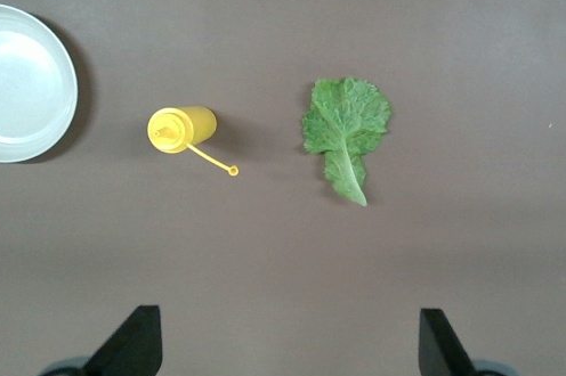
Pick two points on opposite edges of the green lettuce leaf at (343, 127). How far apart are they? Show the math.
Real size ≈ 13.9 cm
Edges: (329, 179), (357, 79)
Apparent size = sqrt((357 - 329)^2 + (179 - 79)^2) = 104 px
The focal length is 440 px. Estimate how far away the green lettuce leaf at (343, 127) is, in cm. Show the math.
Distance from the camera = focal length * real size / apparent size = 440 * 13.9 / 104 = 58.8 cm
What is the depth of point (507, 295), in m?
0.66
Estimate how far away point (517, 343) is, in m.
0.67
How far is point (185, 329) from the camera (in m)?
0.64
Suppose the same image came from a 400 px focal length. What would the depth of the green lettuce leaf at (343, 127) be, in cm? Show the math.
Distance from the camera = focal length * real size / apparent size = 400 * 13.9 / 104 = 53.5 cm
